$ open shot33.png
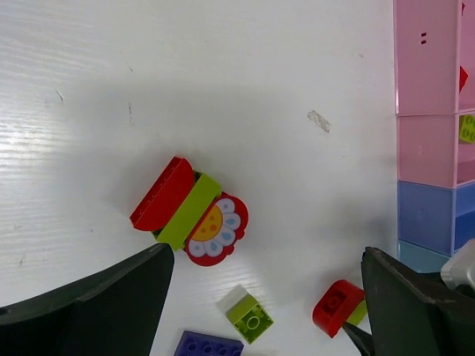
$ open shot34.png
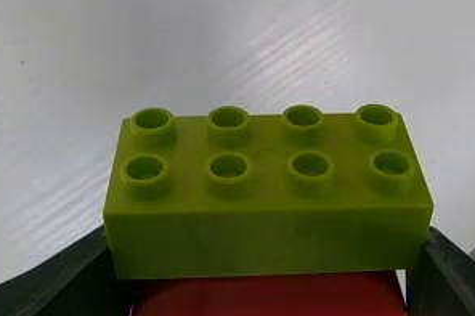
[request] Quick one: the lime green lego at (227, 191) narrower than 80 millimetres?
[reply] yes
